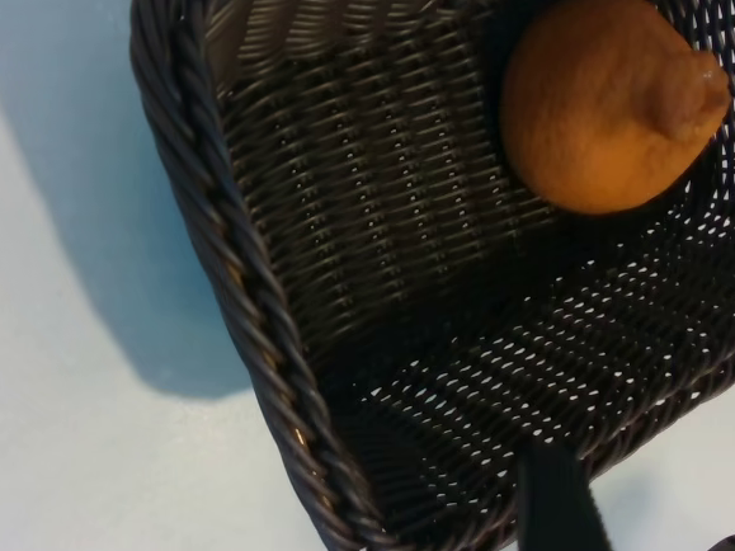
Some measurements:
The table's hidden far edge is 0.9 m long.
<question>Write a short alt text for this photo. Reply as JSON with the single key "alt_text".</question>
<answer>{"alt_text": "A rounded orange fruit with a knobbly end in a dark woven basket on a pale surface, seen from above"}</answer>
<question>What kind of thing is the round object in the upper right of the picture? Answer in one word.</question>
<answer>Fruit</answer>
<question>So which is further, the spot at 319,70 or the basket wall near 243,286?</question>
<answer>the spot at 319,70</answer>
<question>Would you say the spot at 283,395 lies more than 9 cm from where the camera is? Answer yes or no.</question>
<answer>yes</answer>
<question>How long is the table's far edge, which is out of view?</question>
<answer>The table's far edge is 0.9 m long.</answer>
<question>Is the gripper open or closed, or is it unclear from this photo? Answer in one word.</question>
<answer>Unclear</answer>
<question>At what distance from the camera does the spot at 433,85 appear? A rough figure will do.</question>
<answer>27 cm</answer>
